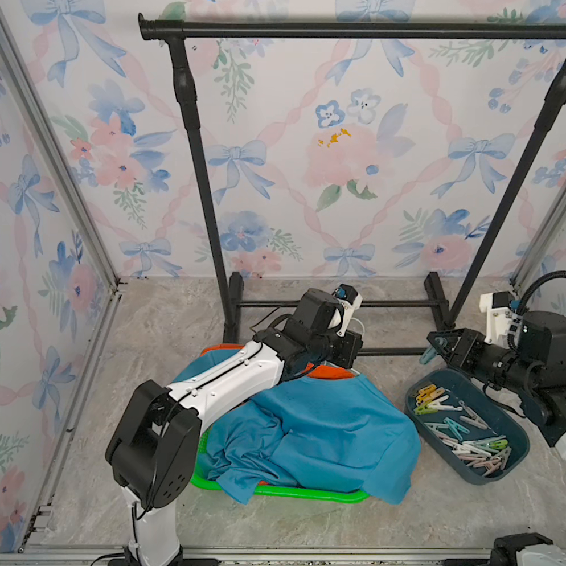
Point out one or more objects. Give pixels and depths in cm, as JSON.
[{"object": "black clothes rack", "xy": [442, 319], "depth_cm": 110.8}]
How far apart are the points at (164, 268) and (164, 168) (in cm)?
32.2
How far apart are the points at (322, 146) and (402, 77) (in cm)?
21.1
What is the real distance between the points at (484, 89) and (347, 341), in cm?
60.2
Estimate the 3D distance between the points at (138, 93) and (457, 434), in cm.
98.8
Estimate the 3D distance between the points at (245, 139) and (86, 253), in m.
0.538
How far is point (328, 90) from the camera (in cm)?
87.9
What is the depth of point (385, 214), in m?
1.113
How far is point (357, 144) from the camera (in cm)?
96.4
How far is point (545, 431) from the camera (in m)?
0.550
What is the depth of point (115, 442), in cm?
51.1
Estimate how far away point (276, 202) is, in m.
1.082
